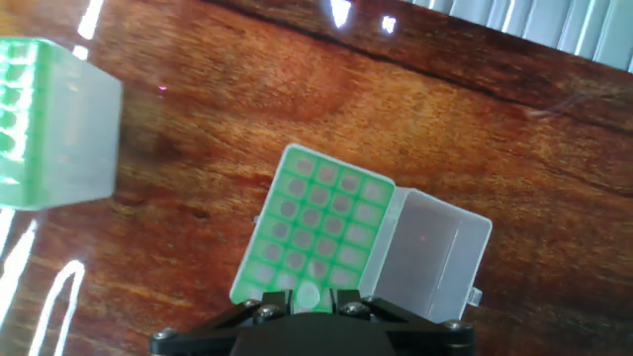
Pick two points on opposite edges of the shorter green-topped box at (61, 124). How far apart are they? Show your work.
True size ~ 12.2 cm
Endpoints: (61, 47), (61, 205)
Size in the image = 205 - 47 = 158 px
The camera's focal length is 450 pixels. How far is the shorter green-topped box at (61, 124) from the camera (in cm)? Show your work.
Distance = focal length * true size / size in the image = 450 * 12.2 / 158 = 34.7 cm
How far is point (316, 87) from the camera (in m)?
0.459
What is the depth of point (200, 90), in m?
0.457
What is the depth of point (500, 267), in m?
0.460
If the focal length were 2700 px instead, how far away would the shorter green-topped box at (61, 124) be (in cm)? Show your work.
Distance = focal length * true size / size in the image = 2700 * 12.2 / 158 = 208.5 cm
